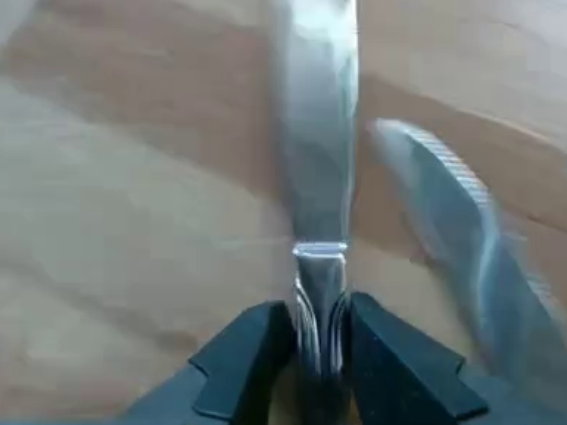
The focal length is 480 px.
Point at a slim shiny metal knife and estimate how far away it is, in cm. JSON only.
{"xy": [511, 313], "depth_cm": 10.1}
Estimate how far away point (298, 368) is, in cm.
9.9
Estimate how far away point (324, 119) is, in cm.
11.3
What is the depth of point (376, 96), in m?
0.116
